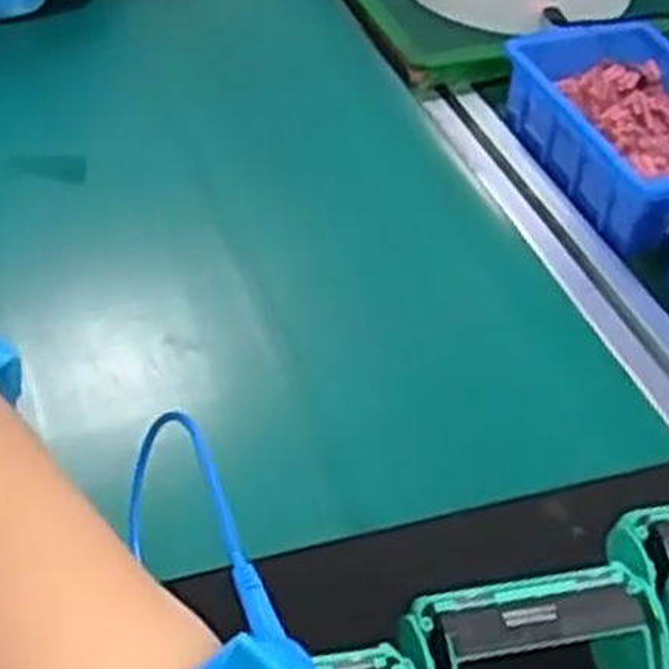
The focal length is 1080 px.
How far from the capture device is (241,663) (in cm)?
24.5

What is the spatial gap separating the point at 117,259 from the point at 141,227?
38 millimetres

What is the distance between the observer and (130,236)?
90.6 cm

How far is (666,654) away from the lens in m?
0.349

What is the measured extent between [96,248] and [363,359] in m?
0.272

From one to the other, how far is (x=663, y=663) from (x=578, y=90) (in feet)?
1.201

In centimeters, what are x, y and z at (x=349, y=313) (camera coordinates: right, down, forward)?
(1.2, -2.2, 99.8)

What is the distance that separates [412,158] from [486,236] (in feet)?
0.331

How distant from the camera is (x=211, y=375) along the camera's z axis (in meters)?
1.003

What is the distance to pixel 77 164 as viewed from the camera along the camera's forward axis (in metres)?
0.833

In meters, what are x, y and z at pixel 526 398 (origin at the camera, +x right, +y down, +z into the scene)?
(0.173, 0.054, 1.014)

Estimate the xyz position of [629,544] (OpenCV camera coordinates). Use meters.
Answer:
(0.094, 0.066, 0.367)

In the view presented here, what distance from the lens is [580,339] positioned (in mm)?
980

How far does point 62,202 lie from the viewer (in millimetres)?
862

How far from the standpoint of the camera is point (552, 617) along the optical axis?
0.339 metres

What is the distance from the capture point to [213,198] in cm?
90.0
